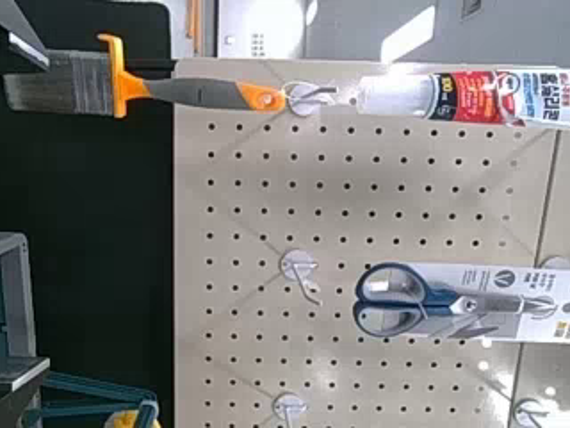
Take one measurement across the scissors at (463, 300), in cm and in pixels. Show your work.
Real size ≈ 16.5 cm
Edges: (359, 299), (546, 302)
Apparent size = sqrt((546 - 359)^2 + (302 - 299)^2) = 187 px
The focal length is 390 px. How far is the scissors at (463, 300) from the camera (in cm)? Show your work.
Depth = focal length * real size / apparent size = 390 * 16.5 / 187 = 34.4 cm
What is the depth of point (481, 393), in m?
0.45
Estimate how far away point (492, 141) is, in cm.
39.8
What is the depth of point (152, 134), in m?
0.42
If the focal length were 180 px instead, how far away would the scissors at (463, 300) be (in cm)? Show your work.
Depth = focal length * real size / apparent size = 180 * 16.5 / 187 = 15.9 cm
